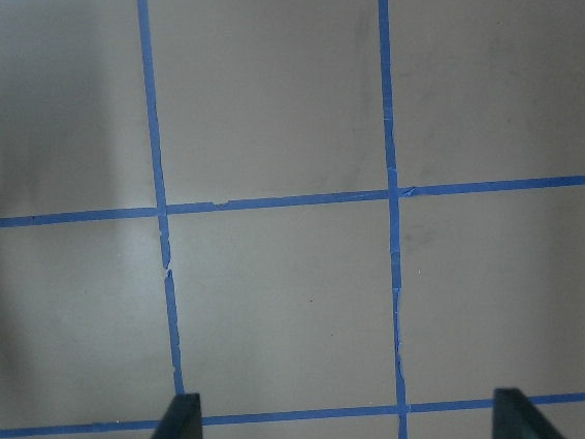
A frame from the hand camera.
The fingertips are 0.349m off the work surface.
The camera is 0.502m above the work surface.
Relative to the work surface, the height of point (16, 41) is 0.000m.
